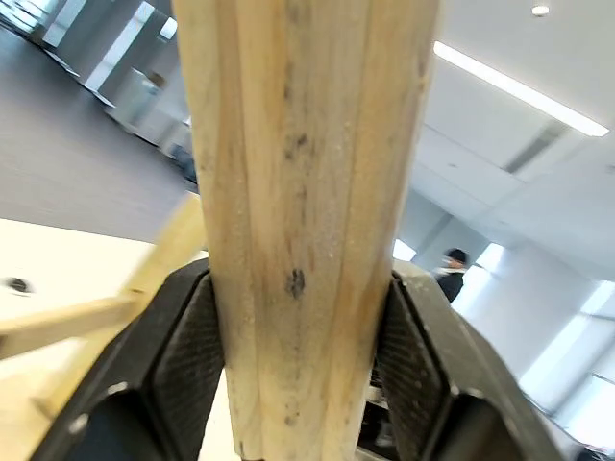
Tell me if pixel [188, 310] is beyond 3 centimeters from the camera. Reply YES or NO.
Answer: YES.
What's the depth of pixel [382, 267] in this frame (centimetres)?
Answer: About 6.7 centimeters.
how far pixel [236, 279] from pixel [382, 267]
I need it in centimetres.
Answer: About 3.4 centimeters.
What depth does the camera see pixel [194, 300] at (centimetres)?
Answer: About 6.6 centimeters.
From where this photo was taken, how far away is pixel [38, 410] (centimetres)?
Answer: About 24.0 centimeters.
